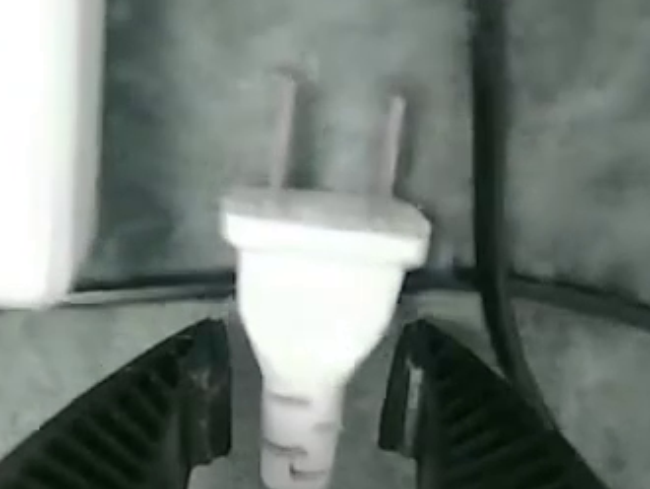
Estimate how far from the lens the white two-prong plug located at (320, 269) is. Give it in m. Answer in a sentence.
The estimated depth of the white two-prong plug located at (320, 269) from the camera is 0.107 m.

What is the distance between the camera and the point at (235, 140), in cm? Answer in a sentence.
The point at (235, 140) is at a depth of 11.3 cm.

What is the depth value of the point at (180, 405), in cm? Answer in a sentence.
The point at (180, 405) is at a depth of 10.9 cm.

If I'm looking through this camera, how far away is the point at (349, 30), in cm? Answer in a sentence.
The distance between the lens and the point at (349, 30) is 10.7 cm.

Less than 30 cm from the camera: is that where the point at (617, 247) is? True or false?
true

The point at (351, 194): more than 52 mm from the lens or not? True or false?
true

